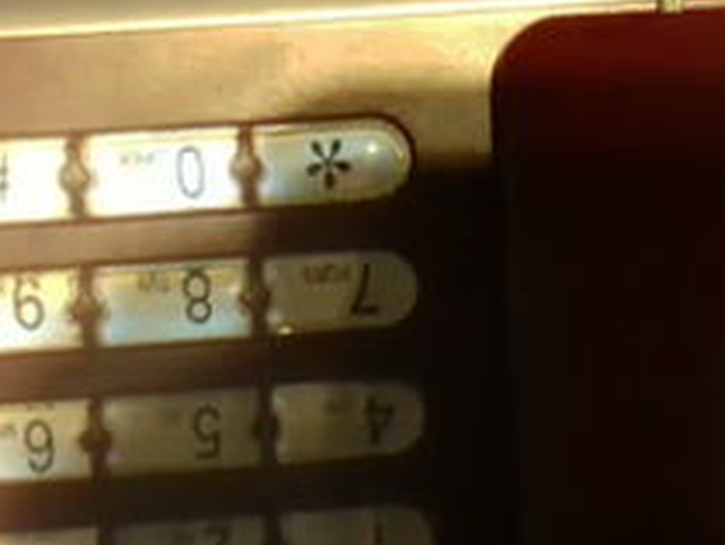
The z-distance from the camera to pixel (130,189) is 22.3 cm.
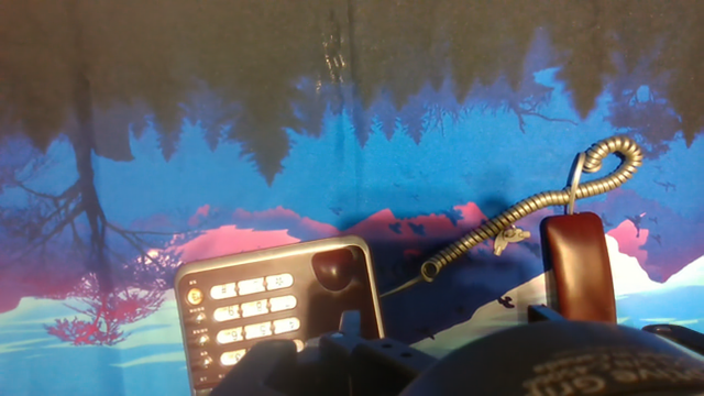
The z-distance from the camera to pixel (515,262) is 45.4 cm.
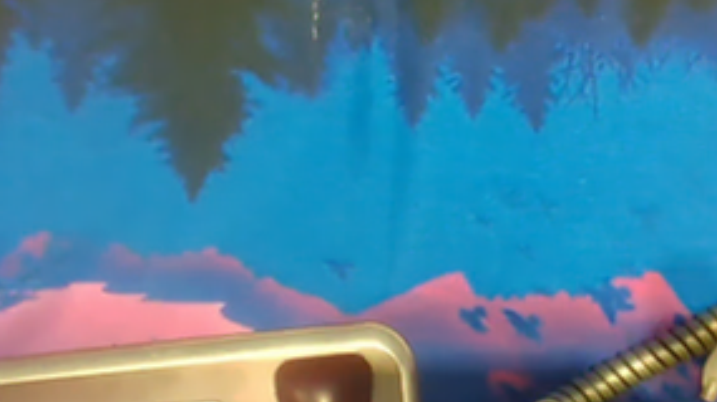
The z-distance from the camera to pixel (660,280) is 43.9 cm.
